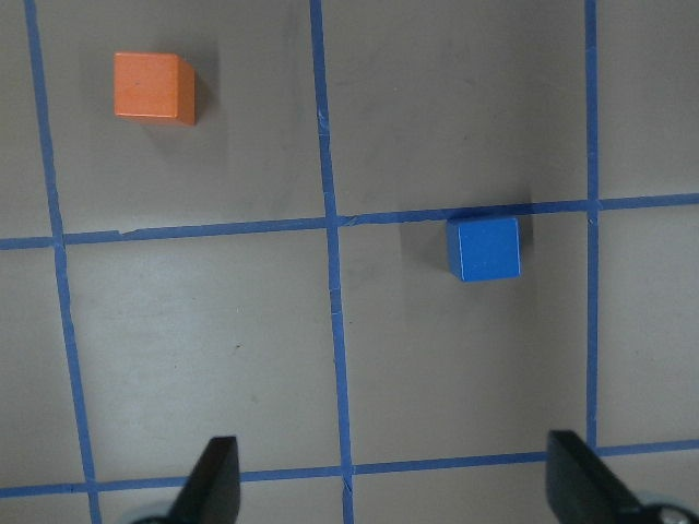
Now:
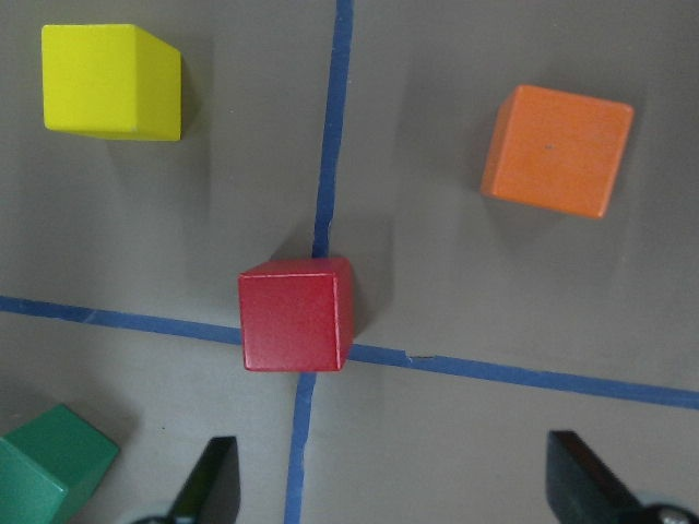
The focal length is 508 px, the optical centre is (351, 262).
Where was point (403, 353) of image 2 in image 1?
[117, 232]
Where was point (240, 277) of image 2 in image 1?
out of view
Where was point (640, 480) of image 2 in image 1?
[276, 280]
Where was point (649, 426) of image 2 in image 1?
[272, 245]
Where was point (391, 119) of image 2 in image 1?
[75, 86]
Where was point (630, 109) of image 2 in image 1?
[176, 56]
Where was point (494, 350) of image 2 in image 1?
[171, 218]
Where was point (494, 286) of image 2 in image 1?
[161, 178]
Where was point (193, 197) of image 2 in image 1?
out of view
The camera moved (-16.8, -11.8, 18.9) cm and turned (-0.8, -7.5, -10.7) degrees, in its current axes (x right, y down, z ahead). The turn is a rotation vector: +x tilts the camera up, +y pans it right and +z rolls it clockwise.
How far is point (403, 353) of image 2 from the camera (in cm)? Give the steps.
Same point in image 1: (117, 232)
Lens distortion: small
Corrected for the turn = (117, 232) rotated by (0.8, 7.5, 10.7) degrees = (202, 192)
Disparity in x = 202 - 403 = -201 px
Pixels from centre = 202 - 351 = -149 px
Depth = (focal length * move right - pixels from centre * move ahead) / disparity = (508 * (-16.8) - (-149) * 18.9) / (-201) = (-8534.4 - (-2816.1)) / (-201) = -5718.3 / (-201) = 28.4 cm
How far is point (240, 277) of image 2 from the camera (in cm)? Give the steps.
Same point in image 1: out of view, so can't triangulate
Estimated depth ≈ 24.3 cm
